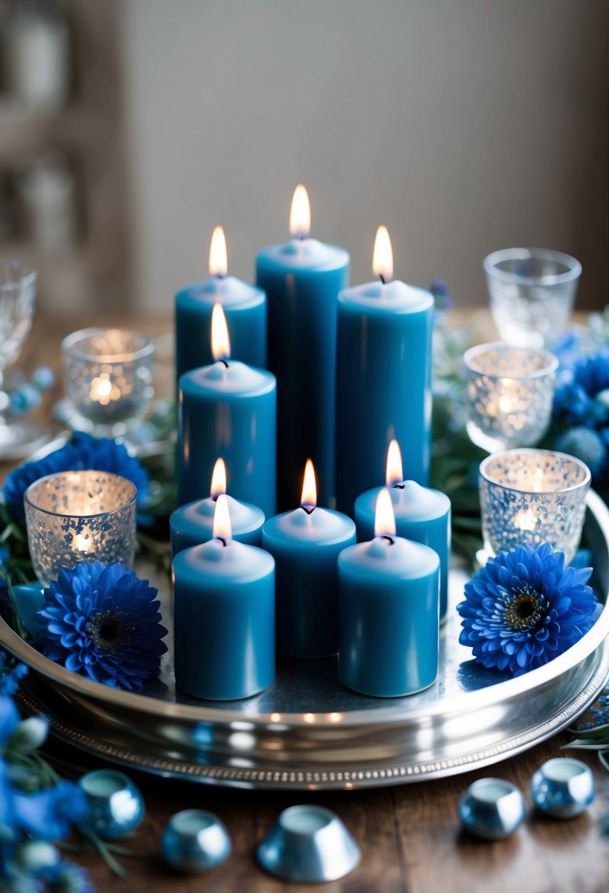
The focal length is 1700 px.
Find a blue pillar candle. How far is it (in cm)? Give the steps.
Pixel: (302, 347)
Edge pixels: (297, 503), (302, 186)
Apparent size = sqrt((302 - 297)^2 + (503 - 186)^2) = 317 px
Real size: about 22.0 cm
Distance = focal length * real size / apparent size = 1700 * 22.0 / 317 = 118.0 cm
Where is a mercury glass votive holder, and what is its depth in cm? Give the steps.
Pixel: (79, 521)
Edge pixels: (28, 540), (136, 499)
Apparent size = sqrt((136 - 28)^2 + (540 - 499)^2) = 116 px
Real size: about 7.5 cm
Distance = focal length * real size / apparent size = 1700 * 7.5 / 116 = 109.9 cm
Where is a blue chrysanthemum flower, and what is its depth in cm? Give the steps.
Pixel: (525, 609)
Edge pixels: (460, 643), (591, 571)
Apparent size = sqrt((591 - 460)^2 + (643 - 571)^2) = 149 px
Real size: about 9.1 cm
Distance = focal length * real size / apparent size = 1700 * 9.1 / 149 = 103.8 cm
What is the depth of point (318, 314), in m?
1.175
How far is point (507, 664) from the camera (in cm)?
104.2
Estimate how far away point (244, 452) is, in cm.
110.5
